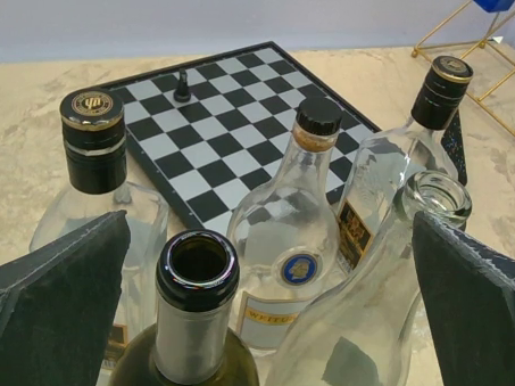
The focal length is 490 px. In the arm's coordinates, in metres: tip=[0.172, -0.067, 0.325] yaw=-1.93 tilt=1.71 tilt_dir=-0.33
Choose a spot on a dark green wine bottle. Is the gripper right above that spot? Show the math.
Dark green wine bottle: pixel (187, 364)
Spot straight below the gripper: (231, 378)
Gap right in the picture ≈ -0.021 m
Gap up in the picture ≈ -0.008 m, ignoring height (the point only appears above the landing spot because of the viewpoint)
Picture right, in the arm's axes = (cos(yaw), sin(yaw)) = (cos(-1.93), sin(-1.93)) = (-0.352, -0.936)
Picture up, in the arm's axes = (-sin(yaw), cos(yaw)) = (0.936, -0.352)
Move = gap right * picture right + gap up * picture up = -0.021 * (-0.352, -0.936) + (-0.008) * (0.936, -0.352) = (0.000, 0.022) m
Goal = tip + move = (0.172, -0.067) + (0.000, 0.022) = (0.172, -0.045) m
Distance to move = sqrt(0.000^2 + 0.022^2) = 0.022 m
Lined up (within 0.02 m)? 0.022 >= 0.02, so no
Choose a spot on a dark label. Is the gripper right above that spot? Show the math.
Dark label: pixel (354, 232)
Spot straight below the gripper: (231, 378)
Gap right in the picture ≈ 0.099 m
Gap up in the picture ≈ 0.174 m
Picture right, in the arm's axes = (cos(yaw), sin(yaw)) = (cos(-1.93), sin(-1.93)) = (-0.352, -0.936)
Picture up, in the arm's axes = (-sin(yaw), cos(yaw)) = (0.936, -0.352)
Move = gap right * picture right + gap up * picture up = 0.099 * (-0.352, -0.936) + 0.174 * (0.936, -0.352) = (0.128, -0.154) m
Goal = tip + move = (0.172, -0.067) + (0.128, -0.154) = (0.300, -0.221) m
Distance to move = sqrt(0.128^2 + (-0.154)^2) = 0.200 m
Lined up (within 0.02 m)? 0.200 >= 0.02, so no
